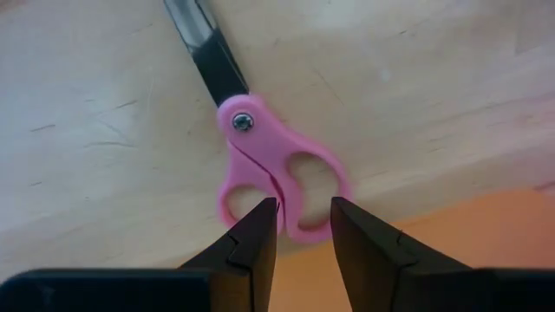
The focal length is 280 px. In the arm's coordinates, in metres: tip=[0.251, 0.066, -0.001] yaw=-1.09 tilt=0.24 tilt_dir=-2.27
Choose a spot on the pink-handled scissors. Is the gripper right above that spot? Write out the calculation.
Pink-handled scissors: at (264, 160)
Spot straight below the gripper: (301, 188)
Offset right in the picture: about -0.014 m
Offset up in the picture: about 0.015 m
Picture right, in the arm's axes = (cos(yaw), sin(yaw)) = (cos(-1.09), sin(-1.09)) = (0.462, -0.887)
Picture up, in the arm's axes = (-sin(yaw), cos(yaw)) = (0.887, 0.462)
Move = offset right * picture right + offset up * picture up = -0.014 * (0.462, -0.887) + 0.015 * (0.887, 0.462) = (0.007, 0.019) m
Goal = tip + move = (0.251, 0.066) + (0.007, 0.019) = (0.258, 0.085) m
Length of the move = sqrt(0.007^2 + 0.019^2) = 0.02025 m
Lined up (within 0.02 m)? 0.02025 >= 0.02, so no
